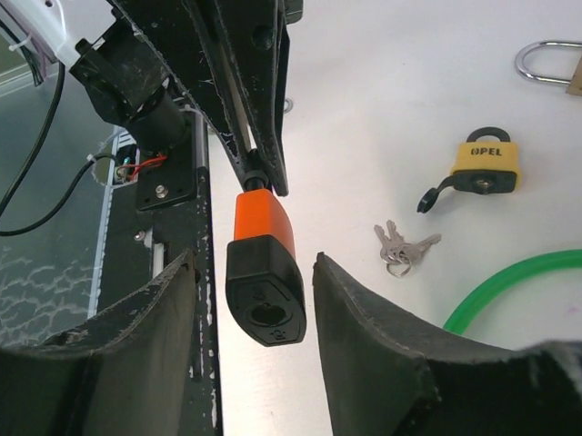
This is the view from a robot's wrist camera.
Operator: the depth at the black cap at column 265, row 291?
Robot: ~11.7 cm
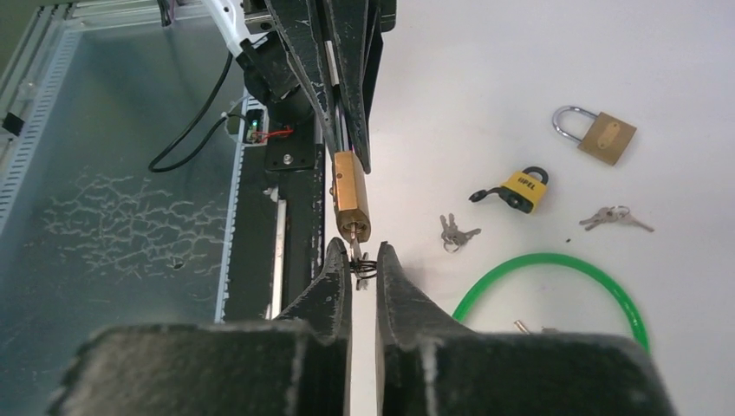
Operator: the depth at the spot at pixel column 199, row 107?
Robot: ~59.3 cm
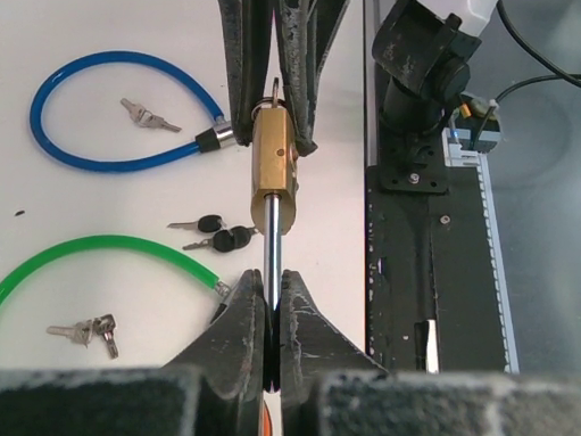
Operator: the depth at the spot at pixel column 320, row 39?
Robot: ~16.7 cm
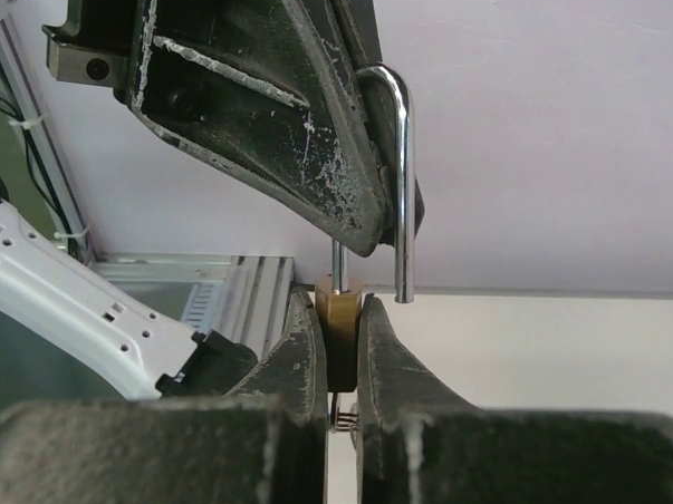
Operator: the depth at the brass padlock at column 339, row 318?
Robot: ~11.9 cm
